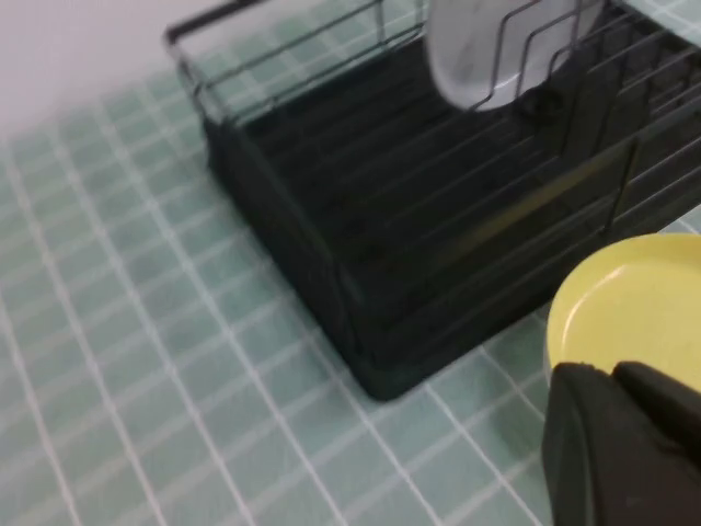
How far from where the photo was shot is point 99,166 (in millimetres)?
632

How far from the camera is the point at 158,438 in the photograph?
460mm

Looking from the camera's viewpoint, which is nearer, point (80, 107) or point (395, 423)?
point (395, 423)

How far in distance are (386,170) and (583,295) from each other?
0.199 meters

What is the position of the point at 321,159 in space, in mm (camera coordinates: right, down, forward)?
(-19, -98, 576)

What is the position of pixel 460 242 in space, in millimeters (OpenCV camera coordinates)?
(67, -17, 378)

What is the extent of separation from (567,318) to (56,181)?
0.476 m

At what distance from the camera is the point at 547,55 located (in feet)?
1.805

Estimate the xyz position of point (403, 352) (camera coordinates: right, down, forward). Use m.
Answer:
(0.040, 0.053, 0.439)

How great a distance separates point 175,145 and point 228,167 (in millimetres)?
121

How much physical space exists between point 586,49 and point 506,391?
1.114 feet

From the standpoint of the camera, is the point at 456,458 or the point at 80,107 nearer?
the point at 456,458

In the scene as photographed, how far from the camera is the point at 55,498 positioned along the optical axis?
45.0 cm

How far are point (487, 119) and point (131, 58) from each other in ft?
1.207

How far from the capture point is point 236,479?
1.421ft

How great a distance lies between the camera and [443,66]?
20.34 inches

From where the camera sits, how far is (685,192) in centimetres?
48.5

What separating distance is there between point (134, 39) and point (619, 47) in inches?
18.14

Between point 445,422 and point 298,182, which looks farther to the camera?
point 298,182

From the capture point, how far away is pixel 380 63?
2.093 feet

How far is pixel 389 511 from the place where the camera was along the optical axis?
403mm
